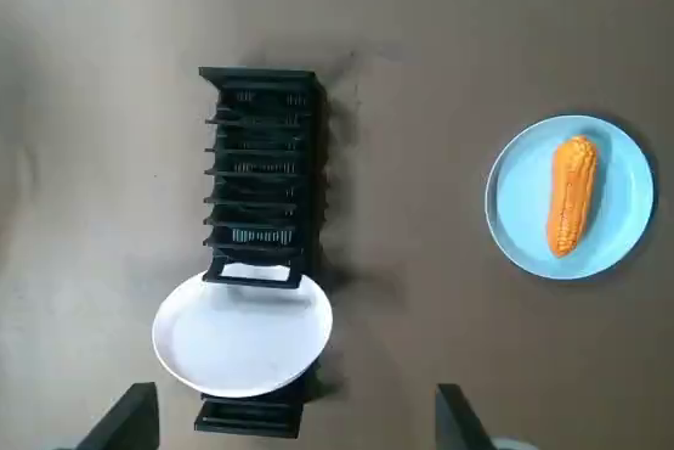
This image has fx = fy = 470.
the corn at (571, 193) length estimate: 5.1 inches
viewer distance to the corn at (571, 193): 19.8 inches
